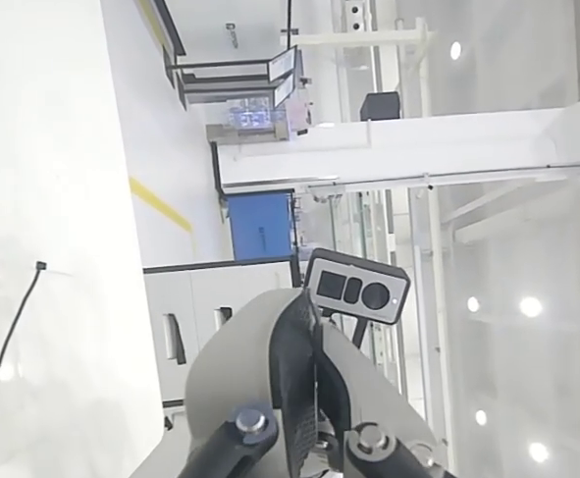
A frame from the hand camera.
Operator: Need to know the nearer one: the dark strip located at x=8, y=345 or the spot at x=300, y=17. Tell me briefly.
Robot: I'd say the dark strip located at x=8, y=345.
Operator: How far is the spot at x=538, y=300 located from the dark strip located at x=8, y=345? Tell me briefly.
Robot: Roughly 3.96 meters in a straight line.
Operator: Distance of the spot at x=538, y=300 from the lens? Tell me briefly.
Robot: Estimated at 3.54 meters.
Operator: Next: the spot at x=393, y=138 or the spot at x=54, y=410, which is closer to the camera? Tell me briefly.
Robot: Should be the spot at x=54, y=410.
